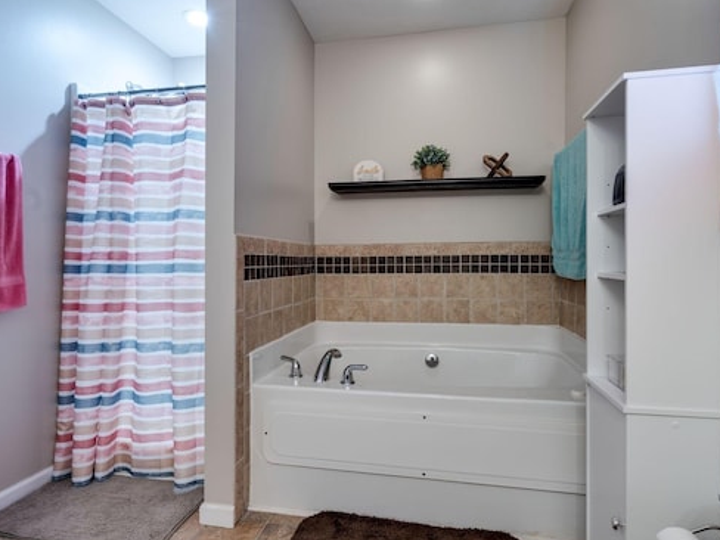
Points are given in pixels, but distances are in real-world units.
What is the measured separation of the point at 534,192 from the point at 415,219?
0.74 metres

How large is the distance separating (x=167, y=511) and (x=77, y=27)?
249 cm

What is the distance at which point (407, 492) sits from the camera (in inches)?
71.4

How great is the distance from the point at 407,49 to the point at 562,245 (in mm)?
1565

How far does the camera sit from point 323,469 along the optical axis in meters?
1.87

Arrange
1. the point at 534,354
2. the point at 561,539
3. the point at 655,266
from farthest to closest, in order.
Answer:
the point at 534,354 > the point at 561,539 > the point at 655,266

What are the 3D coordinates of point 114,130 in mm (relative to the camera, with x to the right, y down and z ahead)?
(-1227, -698, 2070)

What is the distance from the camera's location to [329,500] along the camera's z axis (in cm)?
187

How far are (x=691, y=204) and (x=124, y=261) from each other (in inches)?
89.2

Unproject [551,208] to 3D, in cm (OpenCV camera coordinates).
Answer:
(115, -37, 258)

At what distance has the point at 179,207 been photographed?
203 cm

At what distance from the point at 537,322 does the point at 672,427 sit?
152 centimetres

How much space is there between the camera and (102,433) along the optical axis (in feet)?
6.99

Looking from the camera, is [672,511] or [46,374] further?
[46,374]

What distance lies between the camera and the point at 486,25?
2601 mm

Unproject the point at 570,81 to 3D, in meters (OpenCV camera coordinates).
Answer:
(1.22, -1.10, 2.46)

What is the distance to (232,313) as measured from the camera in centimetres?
176

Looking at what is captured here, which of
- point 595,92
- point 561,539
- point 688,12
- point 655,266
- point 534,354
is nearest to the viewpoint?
point 655,266

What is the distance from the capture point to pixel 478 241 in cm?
268

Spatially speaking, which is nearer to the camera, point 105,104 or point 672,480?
point 672,480

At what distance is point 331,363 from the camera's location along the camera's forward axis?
8.24 feet

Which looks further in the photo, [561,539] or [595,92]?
[595,92]

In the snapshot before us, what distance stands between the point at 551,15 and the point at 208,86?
2058 mm
